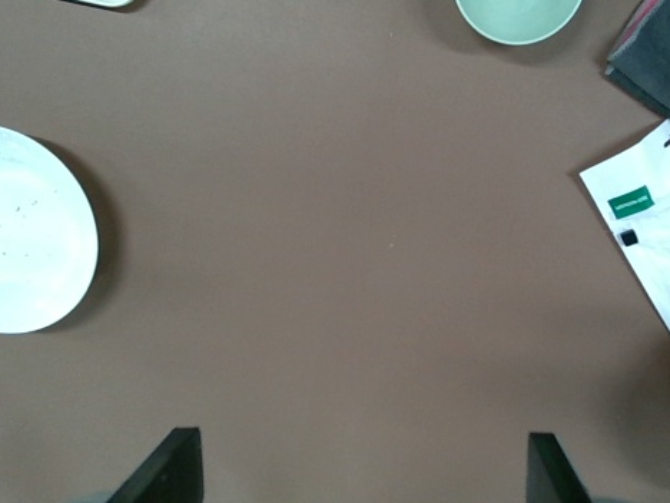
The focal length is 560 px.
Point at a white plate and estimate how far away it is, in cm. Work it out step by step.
Pixel: (19, 218)
Edge pixels: (21, 135), (21, 331)
Size in pixels = 331 − 135 = 196 px
Real size ≈ 21.0 cm
Distance = focal length × real size / size in pixels = 560 × 21.0 / 196 = 60.0 cm
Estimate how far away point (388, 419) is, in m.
0.633
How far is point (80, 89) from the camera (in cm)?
57.2
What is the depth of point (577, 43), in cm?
54.7
